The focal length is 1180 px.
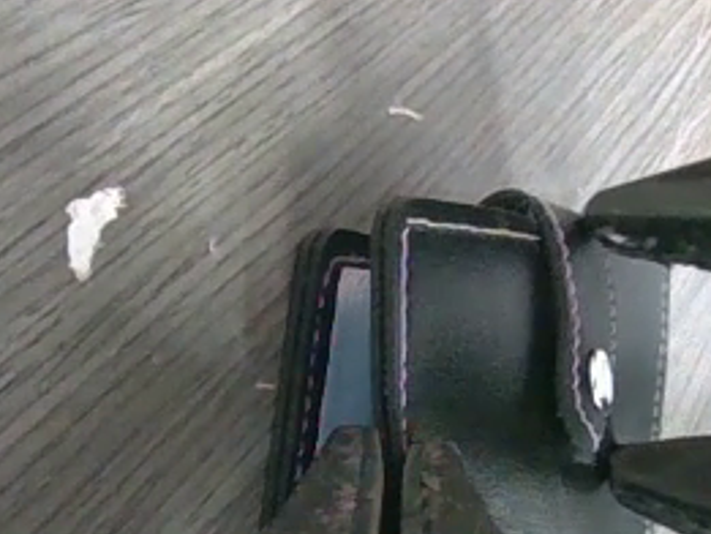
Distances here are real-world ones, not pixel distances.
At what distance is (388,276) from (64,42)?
0.047 m

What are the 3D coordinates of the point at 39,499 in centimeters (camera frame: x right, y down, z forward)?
(-3.2, 2.4, 12.1)

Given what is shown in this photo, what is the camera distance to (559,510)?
0.600 ft

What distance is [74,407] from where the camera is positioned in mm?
124

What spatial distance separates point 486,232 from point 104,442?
0.194 feet

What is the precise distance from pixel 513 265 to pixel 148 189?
2.23 inches

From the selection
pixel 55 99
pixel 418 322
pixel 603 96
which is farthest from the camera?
pixel 603 96

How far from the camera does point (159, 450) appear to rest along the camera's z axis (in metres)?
0.136

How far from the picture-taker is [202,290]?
0.140m

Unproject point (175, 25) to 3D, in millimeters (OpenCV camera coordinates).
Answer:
(-20, -27, 133)

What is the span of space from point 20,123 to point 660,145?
0.189 m

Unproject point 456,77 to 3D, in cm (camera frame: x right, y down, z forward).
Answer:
(1.6, -3.0, 18.8)

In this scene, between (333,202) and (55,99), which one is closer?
(55,99)

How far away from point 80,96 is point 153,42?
0.50 inches

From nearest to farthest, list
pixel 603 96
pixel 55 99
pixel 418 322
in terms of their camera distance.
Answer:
1. pixel 55 99
2. pixel 418 322
3. pixel 603 96

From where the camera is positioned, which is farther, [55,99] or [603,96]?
[603,96]

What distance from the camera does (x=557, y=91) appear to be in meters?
0.222

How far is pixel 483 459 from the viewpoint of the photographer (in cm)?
16.4

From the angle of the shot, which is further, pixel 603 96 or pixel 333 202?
pixel 603 96

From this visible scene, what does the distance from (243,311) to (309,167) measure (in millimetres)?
22

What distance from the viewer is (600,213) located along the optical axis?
184 mm

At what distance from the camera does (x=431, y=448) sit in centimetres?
13.5

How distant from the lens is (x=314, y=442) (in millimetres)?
154
